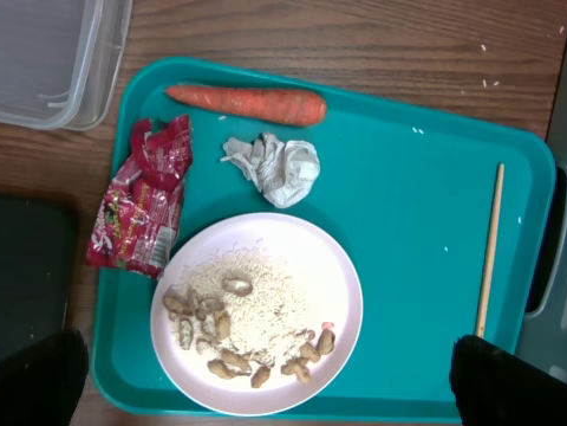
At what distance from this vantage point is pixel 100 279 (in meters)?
0.305

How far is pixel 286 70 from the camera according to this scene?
13.03 inches

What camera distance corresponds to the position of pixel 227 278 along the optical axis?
0.332 m

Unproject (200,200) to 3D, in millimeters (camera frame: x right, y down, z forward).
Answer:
(-72, -11, 327)

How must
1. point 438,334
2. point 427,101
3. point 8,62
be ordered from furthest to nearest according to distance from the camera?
point 438,334 > point 427,101 > point 8,62

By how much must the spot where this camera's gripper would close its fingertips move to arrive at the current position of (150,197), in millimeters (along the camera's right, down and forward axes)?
(-100, -46, 201)

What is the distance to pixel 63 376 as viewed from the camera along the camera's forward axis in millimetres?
83

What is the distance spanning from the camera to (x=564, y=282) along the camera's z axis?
14.54 inches

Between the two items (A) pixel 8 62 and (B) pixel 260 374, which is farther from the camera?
(B) pixel 260 374

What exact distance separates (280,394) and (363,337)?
0.316 feet

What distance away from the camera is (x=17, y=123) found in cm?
20.3

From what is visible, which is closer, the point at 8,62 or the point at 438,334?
the point at 8,62

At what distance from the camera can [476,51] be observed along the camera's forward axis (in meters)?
0.368

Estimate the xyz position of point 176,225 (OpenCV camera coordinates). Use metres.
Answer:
(-0.086, 0.010, 0.305)

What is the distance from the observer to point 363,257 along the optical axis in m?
0.368

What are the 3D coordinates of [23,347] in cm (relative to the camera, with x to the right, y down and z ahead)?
(-21.2, 10.9, 30.2)

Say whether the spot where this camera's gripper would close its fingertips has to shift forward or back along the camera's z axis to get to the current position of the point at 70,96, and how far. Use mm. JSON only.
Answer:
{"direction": "forward", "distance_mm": 108}

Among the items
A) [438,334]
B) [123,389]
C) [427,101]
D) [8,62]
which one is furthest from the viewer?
[438,334]

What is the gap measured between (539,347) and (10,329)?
482mm

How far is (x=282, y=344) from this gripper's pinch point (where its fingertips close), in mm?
266

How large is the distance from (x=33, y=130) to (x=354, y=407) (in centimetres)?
38.1

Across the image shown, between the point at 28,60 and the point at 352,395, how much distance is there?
0.413 meters

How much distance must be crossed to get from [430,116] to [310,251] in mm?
164

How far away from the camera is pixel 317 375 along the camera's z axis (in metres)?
0.365

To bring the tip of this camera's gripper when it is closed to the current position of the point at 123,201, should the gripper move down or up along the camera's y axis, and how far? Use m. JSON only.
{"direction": "up", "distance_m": 0.043}

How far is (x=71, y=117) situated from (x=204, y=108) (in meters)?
0.117

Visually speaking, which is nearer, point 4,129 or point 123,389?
point 4,129
